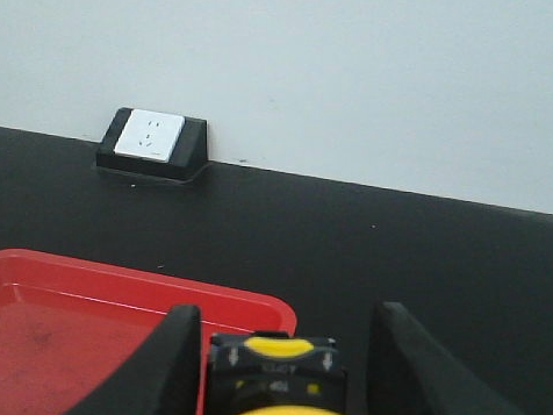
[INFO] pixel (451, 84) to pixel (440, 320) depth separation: 19.1 centimeters.
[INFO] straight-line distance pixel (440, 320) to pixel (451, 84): 35.2 centimeters.
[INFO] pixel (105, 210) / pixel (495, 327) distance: 49.4 centimeters.
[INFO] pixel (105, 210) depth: 75.9 centimeters.
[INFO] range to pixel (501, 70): 76.5 centimeters.
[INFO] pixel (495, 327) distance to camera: 59.4 centimeters.
